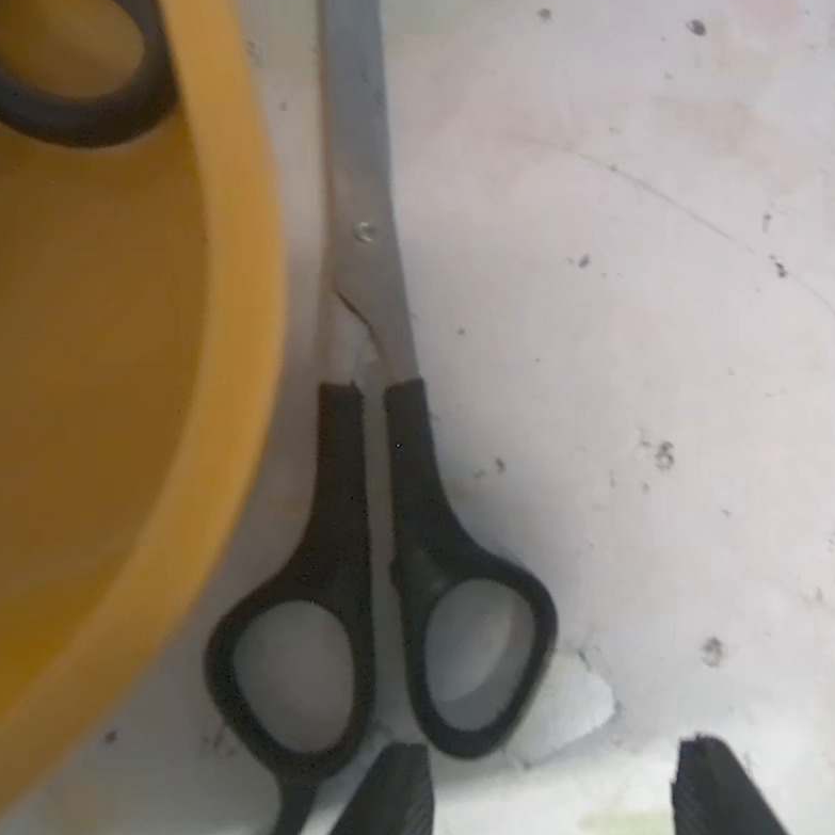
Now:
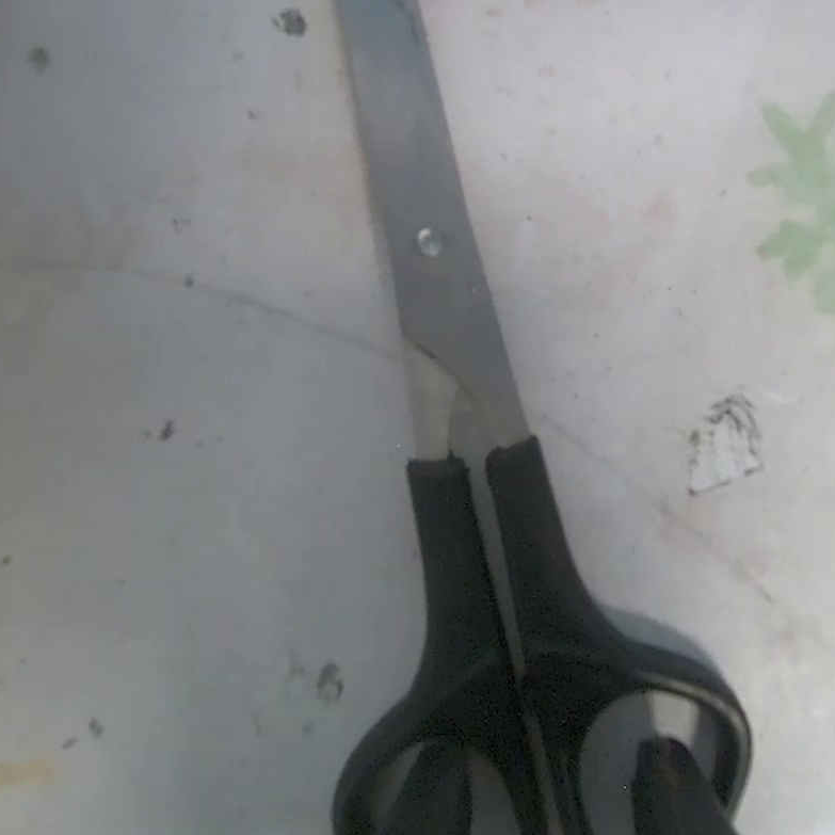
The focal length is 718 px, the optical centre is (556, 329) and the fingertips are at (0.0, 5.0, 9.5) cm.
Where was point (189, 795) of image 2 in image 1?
[557, 526]
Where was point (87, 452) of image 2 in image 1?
[530, 267]
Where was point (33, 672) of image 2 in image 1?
[465, 415]
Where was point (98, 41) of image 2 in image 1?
[582, 12]
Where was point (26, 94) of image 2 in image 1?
[532, 34]
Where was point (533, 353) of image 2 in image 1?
[815, 254]
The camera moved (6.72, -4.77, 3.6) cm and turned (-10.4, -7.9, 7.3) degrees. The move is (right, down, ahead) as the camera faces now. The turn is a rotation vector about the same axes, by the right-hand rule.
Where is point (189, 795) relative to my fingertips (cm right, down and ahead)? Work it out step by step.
Same point in image 1: (557, 526)
Lens distortion: small
Without the rotation = (557, 526) rotated by (10.4, 7.9, -7.3) degrees = (671, 385)
Parallax in x = 671 − 189 = 482 px
Pixels from centre = 671 − 556 = 115 px
Depth = (focal length × move right − pixels from centre × move ahead) / parallax = (718 × 6.72 − 115 × 3.6) / 482 = (4824.96 − 414) / 482 = 4410.96 / 482 = 9.2 cm
Right of the camera ≈ -4.7 cm
Down from the camera ≈ 5.5 cm
From the fingertips = (right, down, depth) − fingertips = (-4.7, 5.5, 9.2) − (0.0, 5.0, 9.5) = (-4.7, 0.5, -0.3) cm
Is that point where the fingertips would close? maybe
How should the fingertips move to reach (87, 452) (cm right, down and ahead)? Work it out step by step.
Same point in image 1: (530, 267)
Lens distortion: small
Without the rotation = (530, 267) rotated by (10.4, 7.9, -7.3) degrees = (614, 129)
Parallax in x = 614 − 87 = 527 px
Pixels from centre = 614 − 556 = 58 px
Depth = (focal length × move right − pixels from centre × move ahead) / parallax = (718 × 6.72 − 58 × 3.6) / 527 = (4824.96 − 208.8) / 527 = 4616.16 / 527 = 8.8 cm
Right of the camera = (x − centre x) × depth / focal length = (87 − 556) × 8.8 / 718 = -5.7 cm
Down from the camera = (y − centre y) × depth / focal length = (452 − 329) × 8.8 / 718 = 1.5 cm
From the fingertips = (right, down, depth) − fingertips = (-5.7, 1.5, 8.8) − (0.0, 5.0, 9.5) = (-5.7, -3.5, -0.7) cm
Is that point where the fingertips would close? no
